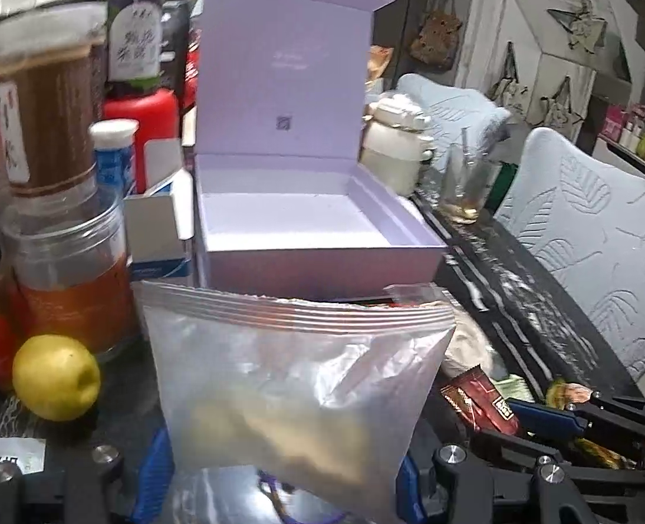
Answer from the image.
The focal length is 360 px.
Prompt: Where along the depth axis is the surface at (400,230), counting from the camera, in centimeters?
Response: approx. 40.1 centimeters

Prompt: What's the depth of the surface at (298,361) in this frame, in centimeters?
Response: approx. 9.2 centimeters

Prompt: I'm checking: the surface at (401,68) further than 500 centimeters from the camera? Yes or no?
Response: no

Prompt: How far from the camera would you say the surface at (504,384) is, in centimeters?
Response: approx. 24.2 centimeters

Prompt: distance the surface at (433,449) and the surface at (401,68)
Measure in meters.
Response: approx. 3.326 meters

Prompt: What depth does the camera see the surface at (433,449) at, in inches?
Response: approx. 3.2 inches

